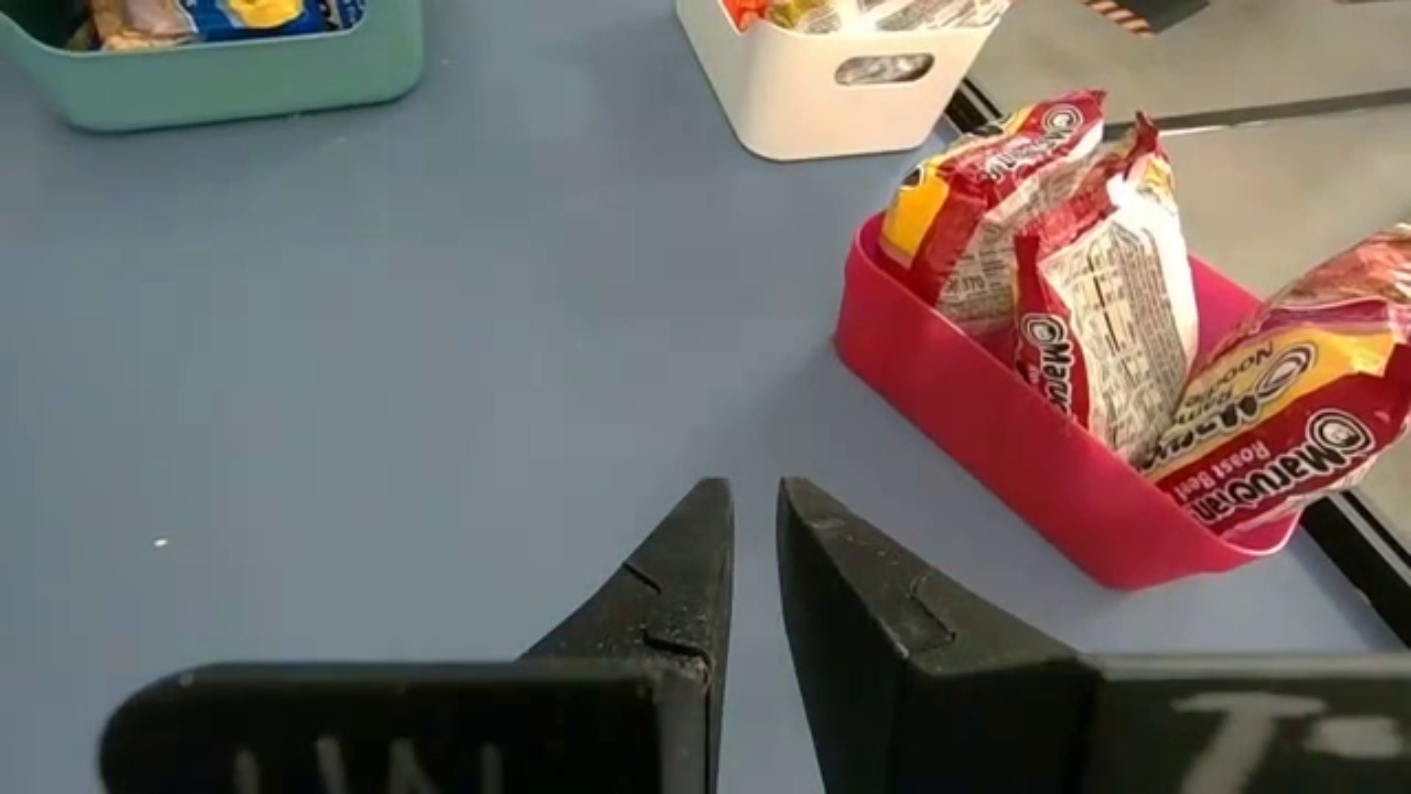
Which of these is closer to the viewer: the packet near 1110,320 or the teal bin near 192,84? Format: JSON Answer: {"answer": "packet"}
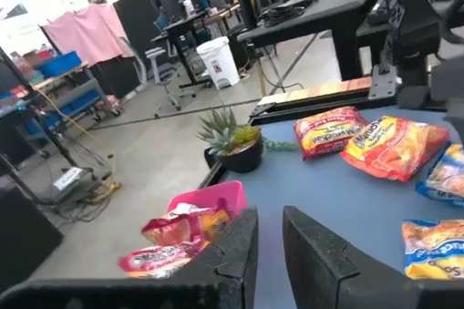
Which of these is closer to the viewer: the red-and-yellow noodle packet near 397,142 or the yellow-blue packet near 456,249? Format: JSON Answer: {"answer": "yellow-blue packet"}
